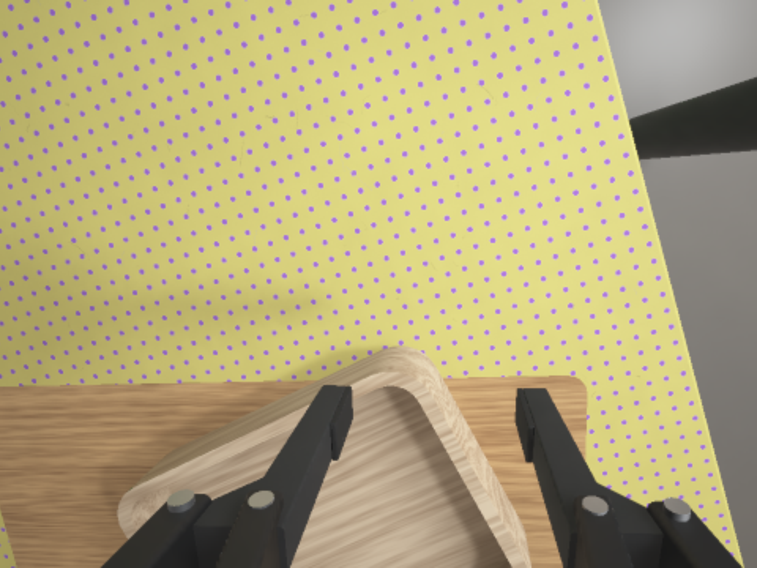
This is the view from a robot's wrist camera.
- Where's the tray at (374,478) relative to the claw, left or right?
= left
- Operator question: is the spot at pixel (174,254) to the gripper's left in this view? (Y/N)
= Y
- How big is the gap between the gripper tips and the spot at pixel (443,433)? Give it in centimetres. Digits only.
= 10
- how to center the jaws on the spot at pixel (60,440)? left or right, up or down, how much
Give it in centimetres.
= 23 left; 10 down
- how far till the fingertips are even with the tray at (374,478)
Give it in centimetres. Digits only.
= 12
